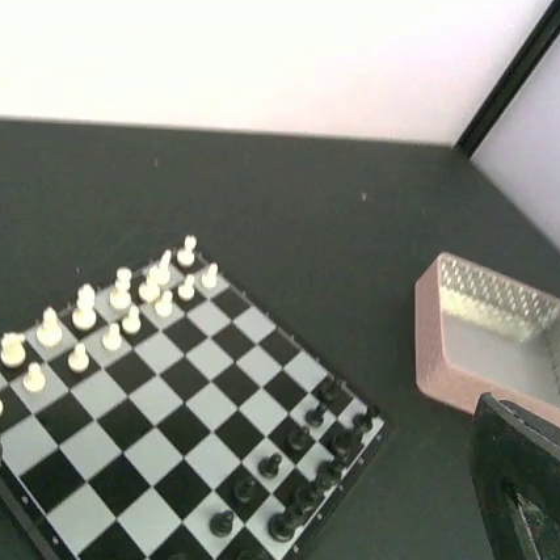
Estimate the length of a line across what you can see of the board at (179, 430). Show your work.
Physical size ≈ 28.0 cm
Opposite edges: (11, 512), (323, 361)
Size in the image = sqrt((323 - 11)^2 + (512 - 361)^2) = 347 px
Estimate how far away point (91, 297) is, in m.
0.41
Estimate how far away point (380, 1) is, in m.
0.71
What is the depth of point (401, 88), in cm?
84.4
